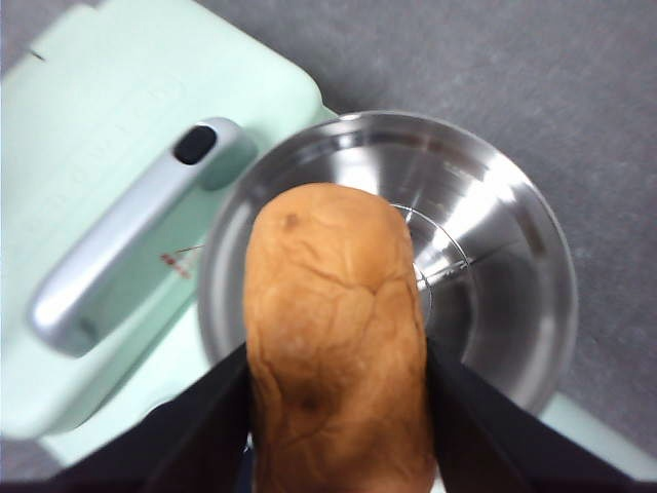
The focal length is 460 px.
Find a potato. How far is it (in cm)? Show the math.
Location: (338, 340)
Endpoints: (247, 345), (425, 334)
Apparent span = √((425 − 247)² + (345 − 334)²) = 178 px
True span ≈ 4.3 cm
Depth = focal length × true span / apparent span = 460 × 4.3 / 178 = 11.1 cm
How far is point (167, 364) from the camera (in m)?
0.26
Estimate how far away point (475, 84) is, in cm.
37.7
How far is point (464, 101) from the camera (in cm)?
37.3
